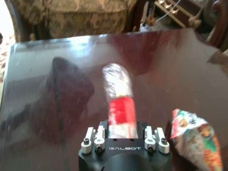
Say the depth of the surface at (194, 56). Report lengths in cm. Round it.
Its depth is about 47 cm.

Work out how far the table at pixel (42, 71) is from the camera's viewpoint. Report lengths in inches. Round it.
Somewhere near 11 in.

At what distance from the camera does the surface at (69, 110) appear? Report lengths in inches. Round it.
Somewhere near 9 in.

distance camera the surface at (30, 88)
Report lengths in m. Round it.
Close to 0.25 m.

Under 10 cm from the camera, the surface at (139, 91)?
no

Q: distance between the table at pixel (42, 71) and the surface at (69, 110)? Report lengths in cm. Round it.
I get 12 cm.

